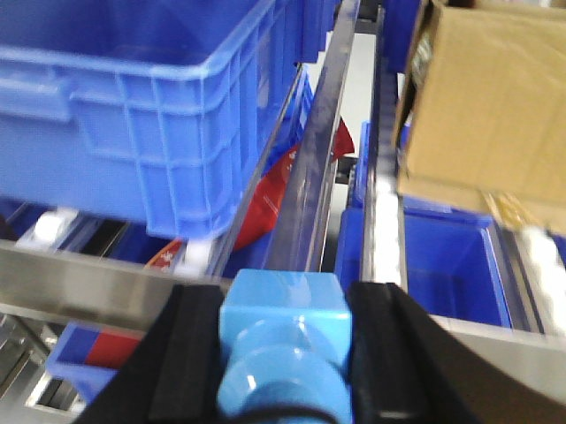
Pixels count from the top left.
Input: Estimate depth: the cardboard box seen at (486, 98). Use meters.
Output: 0.42m
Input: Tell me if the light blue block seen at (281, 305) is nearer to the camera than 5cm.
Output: nope
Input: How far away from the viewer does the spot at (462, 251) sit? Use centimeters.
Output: 103cm
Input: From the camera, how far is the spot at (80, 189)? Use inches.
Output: 17in
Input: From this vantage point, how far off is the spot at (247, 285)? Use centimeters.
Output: 11cm
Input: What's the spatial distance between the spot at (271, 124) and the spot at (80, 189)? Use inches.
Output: 11in
